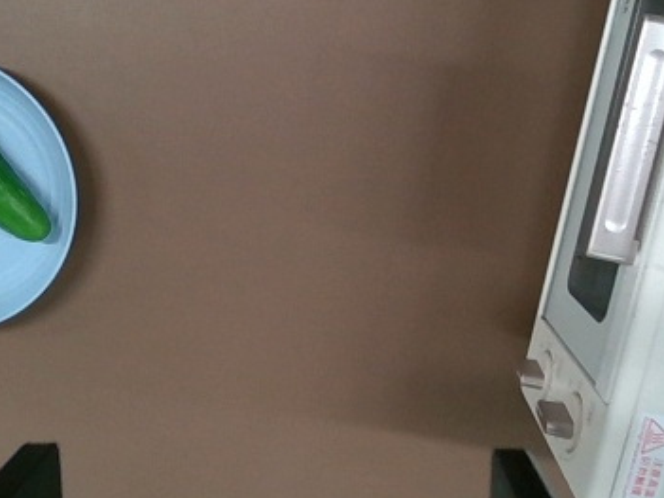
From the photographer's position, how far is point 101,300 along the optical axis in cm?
61.7

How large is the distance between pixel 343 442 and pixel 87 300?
248 mm

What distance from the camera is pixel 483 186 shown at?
585 millimetres

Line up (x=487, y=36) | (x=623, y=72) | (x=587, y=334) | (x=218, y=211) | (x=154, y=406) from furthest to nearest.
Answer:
(x=154, y=406), (x=218, y=211), (x=487, y=36), (x=587, y=334), (x=623, y=72)

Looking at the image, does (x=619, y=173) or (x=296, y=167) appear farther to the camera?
(x=296, y=167)

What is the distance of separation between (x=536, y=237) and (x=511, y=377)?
4.78 inches

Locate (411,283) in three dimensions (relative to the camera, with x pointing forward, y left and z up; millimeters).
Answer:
(605, -65, -27)

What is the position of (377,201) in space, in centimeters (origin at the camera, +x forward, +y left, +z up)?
(59.1, -3.7, 3.9)

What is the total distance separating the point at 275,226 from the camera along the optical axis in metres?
0.60

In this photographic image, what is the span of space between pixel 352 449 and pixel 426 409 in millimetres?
73

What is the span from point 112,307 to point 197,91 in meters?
0.20

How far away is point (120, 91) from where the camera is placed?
577mm

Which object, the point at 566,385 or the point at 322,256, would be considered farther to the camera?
the point at 322,256

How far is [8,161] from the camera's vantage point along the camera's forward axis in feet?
1.92

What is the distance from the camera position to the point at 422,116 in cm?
57.4

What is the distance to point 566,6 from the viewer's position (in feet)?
1.81

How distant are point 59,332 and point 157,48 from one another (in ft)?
0.83

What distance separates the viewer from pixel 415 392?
2.055ft

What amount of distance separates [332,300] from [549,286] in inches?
6.87

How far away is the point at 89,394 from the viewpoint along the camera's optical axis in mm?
636

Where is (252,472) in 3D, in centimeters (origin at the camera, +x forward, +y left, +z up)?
(64.7, 6.9, -19.3)

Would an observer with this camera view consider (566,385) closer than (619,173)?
No

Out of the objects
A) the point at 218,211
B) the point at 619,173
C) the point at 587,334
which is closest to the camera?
the point at 619,173
